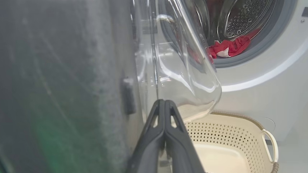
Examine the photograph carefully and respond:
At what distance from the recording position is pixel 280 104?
0.523 m

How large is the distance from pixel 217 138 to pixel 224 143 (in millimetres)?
32

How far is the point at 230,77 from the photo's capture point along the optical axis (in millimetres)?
530

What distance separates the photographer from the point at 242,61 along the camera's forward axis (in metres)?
0.496

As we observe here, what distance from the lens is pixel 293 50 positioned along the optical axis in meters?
0.441

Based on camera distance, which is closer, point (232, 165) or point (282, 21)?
point (282, 21)

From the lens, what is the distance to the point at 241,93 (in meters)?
0.532

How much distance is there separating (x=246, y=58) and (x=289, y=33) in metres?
0.116

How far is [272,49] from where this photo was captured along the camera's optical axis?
45.9 cm

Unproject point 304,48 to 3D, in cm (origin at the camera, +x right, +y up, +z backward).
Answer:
(38.6, 9.8, -42.4)

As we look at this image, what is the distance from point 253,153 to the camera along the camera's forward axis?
54.2 cm

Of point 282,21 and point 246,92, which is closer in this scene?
point 282,21

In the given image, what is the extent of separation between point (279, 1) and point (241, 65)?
18.1 centimetres

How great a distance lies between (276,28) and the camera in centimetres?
42.9

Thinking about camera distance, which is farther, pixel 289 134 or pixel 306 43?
pixel 289 134

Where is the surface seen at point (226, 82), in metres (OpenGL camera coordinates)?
(0.227, 0.012, -0.541)

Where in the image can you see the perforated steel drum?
(246, 2)

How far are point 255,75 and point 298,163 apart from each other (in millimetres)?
363
